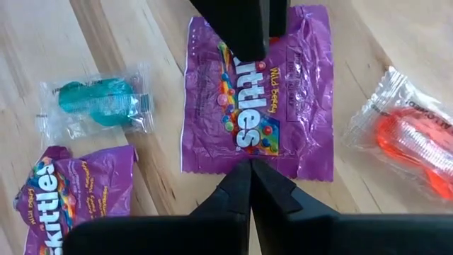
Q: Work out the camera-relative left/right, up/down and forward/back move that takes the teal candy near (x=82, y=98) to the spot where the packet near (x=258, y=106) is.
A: Right 9.3 centimetres, then down 0.6 centimetres, then back 1.4 centimetres
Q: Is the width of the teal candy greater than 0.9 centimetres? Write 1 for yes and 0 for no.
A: 1
